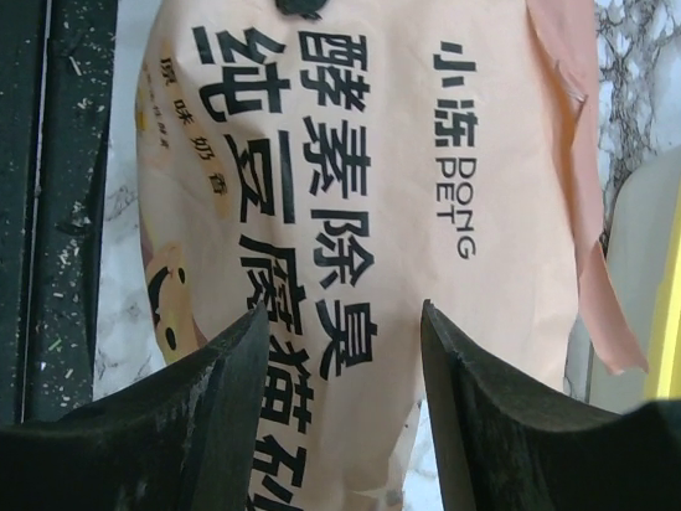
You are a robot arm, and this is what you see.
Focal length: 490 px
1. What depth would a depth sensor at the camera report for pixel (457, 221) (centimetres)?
15.7
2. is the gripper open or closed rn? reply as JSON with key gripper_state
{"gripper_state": "open"}
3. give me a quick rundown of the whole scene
A pale pink-beige plastic bag with large dark Chinese characters and a small cartoon on its side lies on a white and grey marbled surface. Two dark gripper fingers reach in from the bottom of the view. There's a dark grooved strip with bits of debris on the left and part of a pale and yellow object on the right.
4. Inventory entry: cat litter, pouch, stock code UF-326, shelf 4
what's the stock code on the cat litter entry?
The stock code is UF-326.
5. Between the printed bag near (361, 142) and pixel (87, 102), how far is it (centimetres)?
21.2
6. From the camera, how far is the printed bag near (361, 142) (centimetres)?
14.4
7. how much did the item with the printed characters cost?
Can't tell from the photo.
